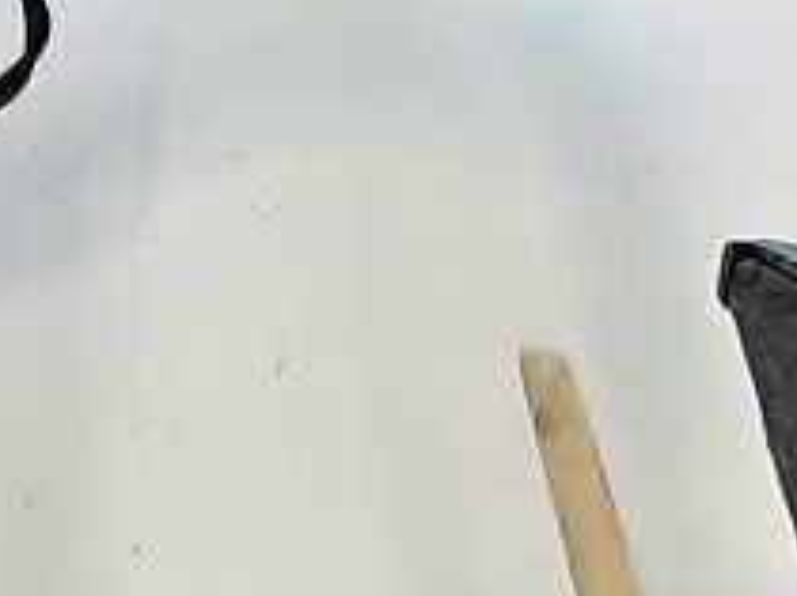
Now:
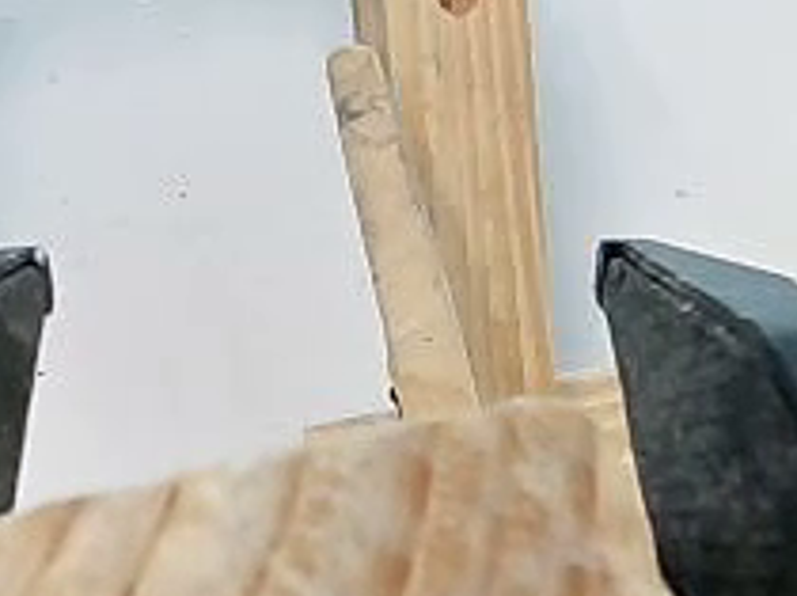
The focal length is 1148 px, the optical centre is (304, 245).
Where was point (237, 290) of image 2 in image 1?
[335, 477]
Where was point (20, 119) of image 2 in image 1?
[121, 275]
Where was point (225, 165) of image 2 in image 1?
[323, 343]
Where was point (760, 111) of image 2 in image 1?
out of view
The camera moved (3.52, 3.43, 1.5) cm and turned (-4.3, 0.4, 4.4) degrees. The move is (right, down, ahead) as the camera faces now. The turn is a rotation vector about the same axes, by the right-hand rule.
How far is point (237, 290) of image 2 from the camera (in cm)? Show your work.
Match in image 1: (335, 477)
Lens distortion: small
Corrected for the turn = (335, 477) rotated by (4.3, -0.4, -4.4) degrees = (341, 386)
Disparity in x = 341 - 237 = 104 px
Pixels from centre = 341 - 304 = 37 px
Depth = (focal length * move right - pixels from centre * move ahead) / disparity = (1148 * 3.52 - 37 * 1.5) / 104 = (4040.96 - 55.5) / 104 = 3985.46 / 104 = 38.3 cm
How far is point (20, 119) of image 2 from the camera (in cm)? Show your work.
Match in image 1: (121, 275)
Lens distortion: small
Corrected for the turn = (121, 275) rotated by (4.3, -0.4, -4.4) degrees = (112, 203)
Disparity in x = 112 - 20 = 92 px
Pixels from centre = 112 - 304 = -192 px
Depth = (focal length * move right - pixels from centre * move ahead) / disparity = (1148 * 3.52 - (-192) * 1.5) / 92 = (4040.96 - (-288)) / 92 = 4328.96 / 92 = 47.1 cm
